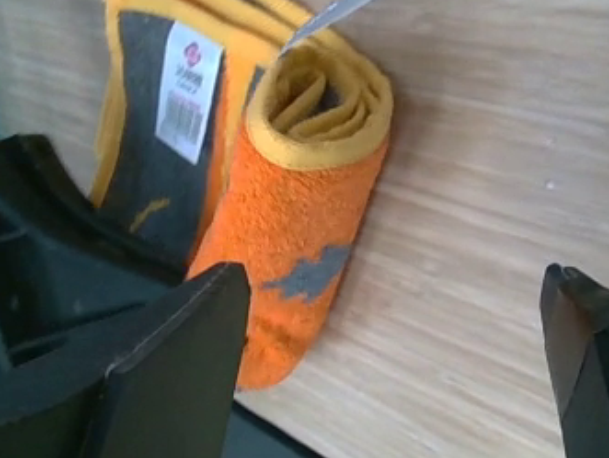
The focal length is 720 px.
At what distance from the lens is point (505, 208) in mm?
211

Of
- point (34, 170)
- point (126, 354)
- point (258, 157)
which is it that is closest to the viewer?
point (126, 354)

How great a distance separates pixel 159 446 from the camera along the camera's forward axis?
0.334 feet

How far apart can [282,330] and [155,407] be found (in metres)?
0.163

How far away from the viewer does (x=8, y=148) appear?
295 mm

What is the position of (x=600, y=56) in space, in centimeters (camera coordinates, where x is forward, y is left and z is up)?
(17.6, -7.7, 4.5)

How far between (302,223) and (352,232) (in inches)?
0.92

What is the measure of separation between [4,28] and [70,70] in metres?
0.075

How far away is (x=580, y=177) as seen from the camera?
0.190 metres

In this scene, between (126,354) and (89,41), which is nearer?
(126,354)

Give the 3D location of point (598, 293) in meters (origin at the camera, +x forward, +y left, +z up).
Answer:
(0.118, -0.050, -0.011)

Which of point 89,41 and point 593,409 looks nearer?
point 593,409

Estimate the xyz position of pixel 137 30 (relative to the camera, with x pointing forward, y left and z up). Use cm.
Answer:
(30.4, 6.8, 8.2)

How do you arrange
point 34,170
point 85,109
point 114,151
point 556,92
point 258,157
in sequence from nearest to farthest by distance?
point 556,92, point 258,157, point 34,170, point 114,151, point 85,109

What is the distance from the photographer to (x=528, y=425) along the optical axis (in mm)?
228

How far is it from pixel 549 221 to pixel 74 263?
16.8cm

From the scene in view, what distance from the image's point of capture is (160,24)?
29.2 cm

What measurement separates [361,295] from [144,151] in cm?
12.2

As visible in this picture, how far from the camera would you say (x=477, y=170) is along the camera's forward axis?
0.215 meters

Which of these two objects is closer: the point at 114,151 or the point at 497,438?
the point at 497,438

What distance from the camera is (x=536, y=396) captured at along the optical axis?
22.2 cm

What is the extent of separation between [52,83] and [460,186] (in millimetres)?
269

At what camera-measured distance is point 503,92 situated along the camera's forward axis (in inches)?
7.92
